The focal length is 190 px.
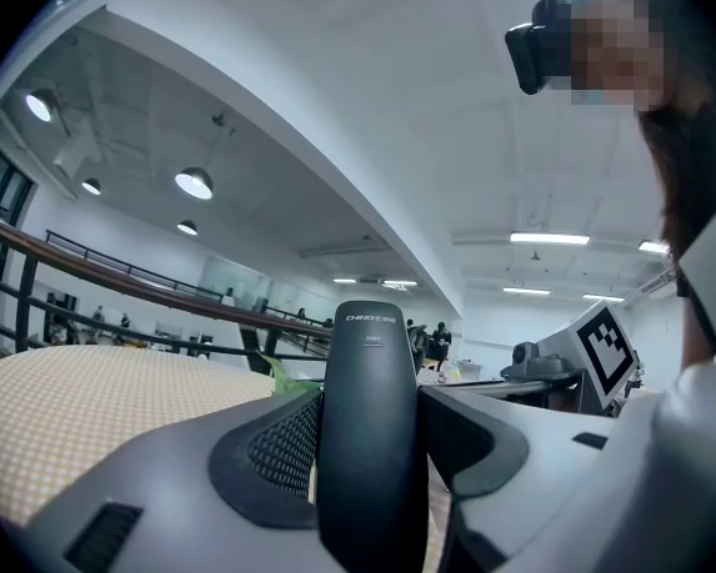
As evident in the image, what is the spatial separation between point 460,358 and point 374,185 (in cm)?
562.6

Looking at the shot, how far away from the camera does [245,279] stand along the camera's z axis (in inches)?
205.31

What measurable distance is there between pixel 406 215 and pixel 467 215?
5.561 feet

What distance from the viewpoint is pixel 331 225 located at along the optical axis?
4.070 metres

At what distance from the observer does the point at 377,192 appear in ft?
5.768

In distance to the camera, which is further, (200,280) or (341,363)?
(200,280)

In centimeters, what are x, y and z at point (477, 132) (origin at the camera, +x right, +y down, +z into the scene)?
(143.6, -192.6, 170.5)

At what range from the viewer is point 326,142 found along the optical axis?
4.063 ft

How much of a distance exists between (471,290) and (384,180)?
5166 millimetres

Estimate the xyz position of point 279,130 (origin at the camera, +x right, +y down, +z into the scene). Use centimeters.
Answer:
(-54.0, -105.4, 102.9)

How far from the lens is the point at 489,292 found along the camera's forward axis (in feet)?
17.091

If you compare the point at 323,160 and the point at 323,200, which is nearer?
the point at 323,160

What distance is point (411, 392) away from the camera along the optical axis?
8.8 cm

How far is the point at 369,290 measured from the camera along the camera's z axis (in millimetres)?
6466

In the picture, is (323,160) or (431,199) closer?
(323,160)

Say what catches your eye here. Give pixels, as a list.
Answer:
- slim black telephone handset (367, 473)

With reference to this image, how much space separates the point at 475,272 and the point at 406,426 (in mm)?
5852

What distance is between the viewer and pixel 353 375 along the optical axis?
9.2 cm
